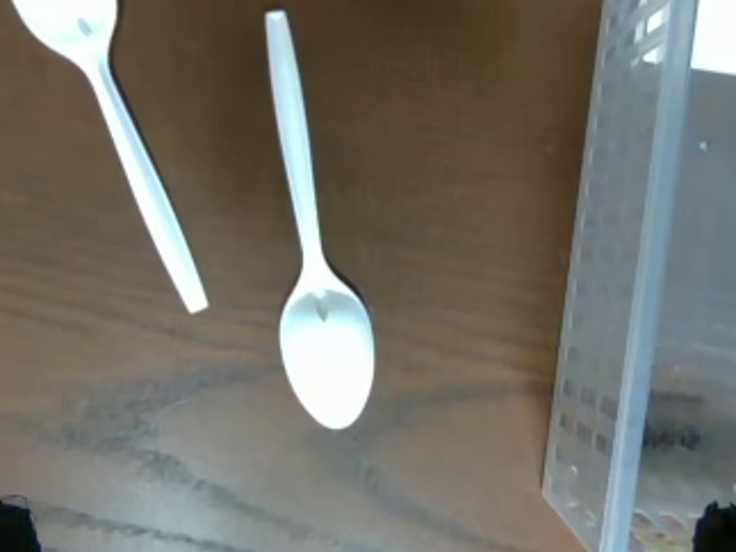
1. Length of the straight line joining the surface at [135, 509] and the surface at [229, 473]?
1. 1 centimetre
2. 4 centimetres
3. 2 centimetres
2. 4 centimetres
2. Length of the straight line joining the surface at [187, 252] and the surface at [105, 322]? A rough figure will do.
4 centimetres.
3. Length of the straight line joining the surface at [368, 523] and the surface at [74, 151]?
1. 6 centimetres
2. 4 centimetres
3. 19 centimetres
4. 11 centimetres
3. 19 centimetres
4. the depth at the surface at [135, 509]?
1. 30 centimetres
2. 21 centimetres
1. 30 centimetres
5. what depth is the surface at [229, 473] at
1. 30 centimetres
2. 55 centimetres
1. 30 centimetres
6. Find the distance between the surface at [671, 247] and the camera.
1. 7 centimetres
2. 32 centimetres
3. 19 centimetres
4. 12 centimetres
2. 32 centimetres
